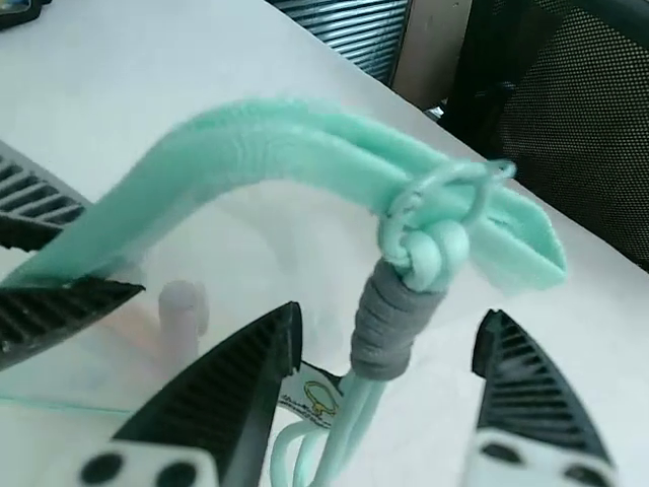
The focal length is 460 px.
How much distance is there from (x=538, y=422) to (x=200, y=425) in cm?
6.2

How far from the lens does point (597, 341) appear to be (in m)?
0.35

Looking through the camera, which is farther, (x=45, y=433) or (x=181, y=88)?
(x=181, y=88)

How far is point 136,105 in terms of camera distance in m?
0.41

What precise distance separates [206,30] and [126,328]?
0.37 metres

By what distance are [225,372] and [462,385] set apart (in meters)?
0.25

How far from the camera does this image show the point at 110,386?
0.27 meters

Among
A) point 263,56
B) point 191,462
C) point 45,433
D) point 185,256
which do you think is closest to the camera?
point 191,462

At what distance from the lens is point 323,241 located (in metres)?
0.37

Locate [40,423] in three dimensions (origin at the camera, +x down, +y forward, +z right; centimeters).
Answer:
(9.9, 24.5, -14.9)

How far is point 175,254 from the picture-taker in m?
0.33

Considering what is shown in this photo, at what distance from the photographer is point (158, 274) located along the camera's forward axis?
1.053 feet

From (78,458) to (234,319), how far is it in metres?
0.24

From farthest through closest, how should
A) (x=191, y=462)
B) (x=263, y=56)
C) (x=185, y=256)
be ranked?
(x=263, y=56), (x=185, y=256), (x=191, y=462)

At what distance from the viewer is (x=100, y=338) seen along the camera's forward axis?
0.28 meters

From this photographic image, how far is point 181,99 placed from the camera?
1.416ft

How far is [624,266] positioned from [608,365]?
0.11 meters

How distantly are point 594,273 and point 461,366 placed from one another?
0.17 m

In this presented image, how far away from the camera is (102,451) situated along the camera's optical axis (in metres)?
0.07

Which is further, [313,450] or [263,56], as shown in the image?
[263,56]

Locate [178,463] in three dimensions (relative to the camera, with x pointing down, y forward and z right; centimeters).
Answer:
(3.5, 7.1, -2.2)

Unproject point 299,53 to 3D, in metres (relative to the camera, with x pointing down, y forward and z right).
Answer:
(-0.213, 0.533, -0.024)

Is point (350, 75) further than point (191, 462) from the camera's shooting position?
Yes
